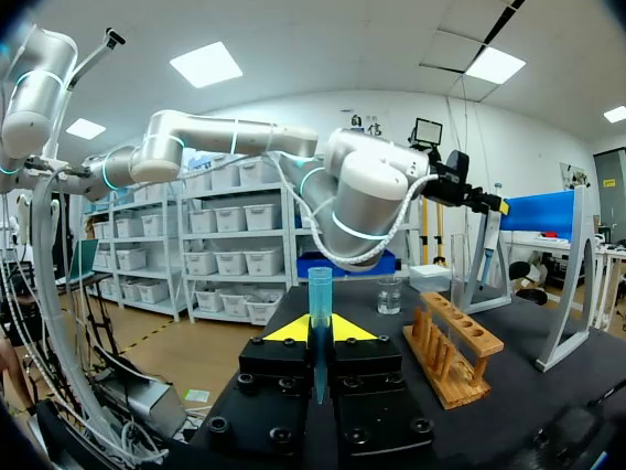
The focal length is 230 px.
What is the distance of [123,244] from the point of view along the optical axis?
8.897 feet

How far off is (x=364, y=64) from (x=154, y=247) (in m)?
3.471

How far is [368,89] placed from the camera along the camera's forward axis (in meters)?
2.415

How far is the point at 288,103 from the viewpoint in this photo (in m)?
2.529

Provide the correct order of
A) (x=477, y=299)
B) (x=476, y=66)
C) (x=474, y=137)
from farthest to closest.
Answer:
(x=474, y=137) → (x=476, y=66) → (x=477, y=299)

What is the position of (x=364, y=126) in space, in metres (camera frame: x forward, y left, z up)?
(2.450, -0.586, 1.262)

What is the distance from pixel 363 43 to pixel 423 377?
7.866 ft

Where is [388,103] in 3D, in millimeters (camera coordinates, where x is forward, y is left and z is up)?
(2408, -908, 1610)

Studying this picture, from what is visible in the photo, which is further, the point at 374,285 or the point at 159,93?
the point at 159,93

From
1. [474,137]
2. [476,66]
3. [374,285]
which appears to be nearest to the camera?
[374,285]

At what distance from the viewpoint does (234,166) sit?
2099 millimetres

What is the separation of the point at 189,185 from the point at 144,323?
1646 millimetres

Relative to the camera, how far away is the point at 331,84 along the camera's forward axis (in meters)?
2.334

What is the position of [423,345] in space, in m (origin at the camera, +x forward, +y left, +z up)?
(0.321, -0.180, -0.184)

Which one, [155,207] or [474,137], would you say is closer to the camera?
[474,137]

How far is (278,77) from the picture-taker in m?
2.150

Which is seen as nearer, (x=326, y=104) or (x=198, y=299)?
(x=198, y=299)

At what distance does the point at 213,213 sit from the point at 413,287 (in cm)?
204.1

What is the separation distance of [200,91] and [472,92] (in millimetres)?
3449

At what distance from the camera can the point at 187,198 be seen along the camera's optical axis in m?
2.152

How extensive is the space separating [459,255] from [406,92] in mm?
2954

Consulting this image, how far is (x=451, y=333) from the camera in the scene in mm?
298

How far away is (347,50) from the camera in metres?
1.697
